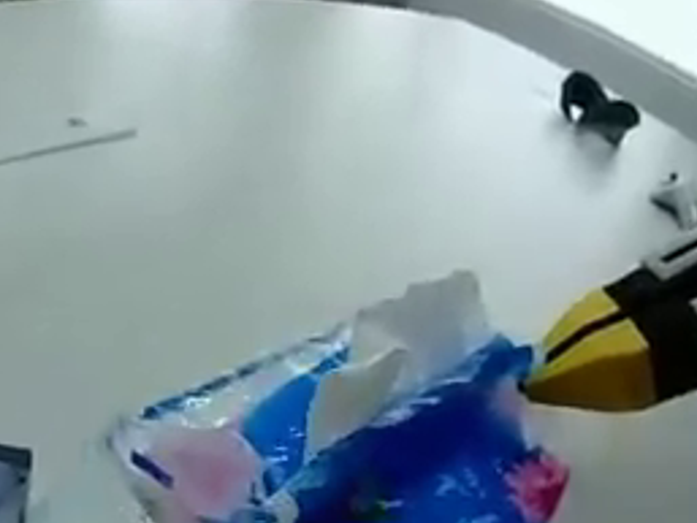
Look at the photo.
From the viewpoint of this photo, the blue tissue pack @ (381, 462) is 14 centimetres away.
Ranking the surface at (692, 508) and the white table @ (136, 191) by depth, the farther comes out as the white table @ (136, 191).
Of the surface at (223, 218) and the surface at (93, 429), nearest the camera position is the surface at (93, 429).
From the lens, the surface at (351, 210) is about 41 centimetres away.
